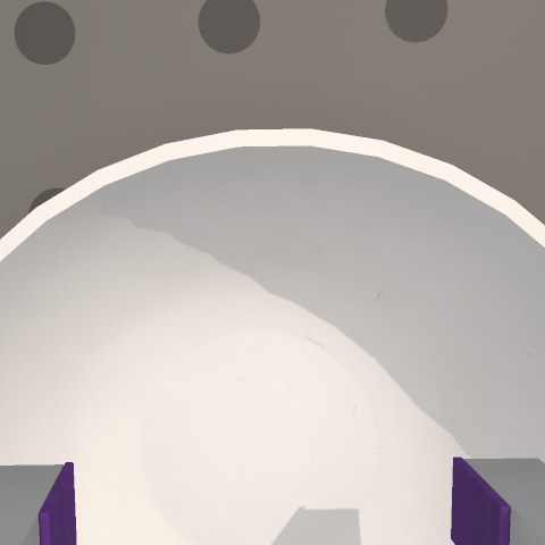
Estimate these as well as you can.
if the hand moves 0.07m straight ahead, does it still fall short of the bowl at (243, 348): no
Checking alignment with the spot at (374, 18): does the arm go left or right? With respect to the fingers, the spot at (374, 18) is located on the right.
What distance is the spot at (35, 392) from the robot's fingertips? Measured from the fingertips, the spot at (35, 392) is 0.060m away.
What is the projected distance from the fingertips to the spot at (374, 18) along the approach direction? The fingertips would come level with the spot at (374, 18) after a forward move of 0.051m.
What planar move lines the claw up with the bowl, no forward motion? Pointing the fingers straight at the bowl calls for a shift of 0.001m to the left and 0.019m up.
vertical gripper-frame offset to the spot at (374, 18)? In the wrist view, the vertical jog that puts the tool tip in line with the spot at (374, 18) is 0.101m up.
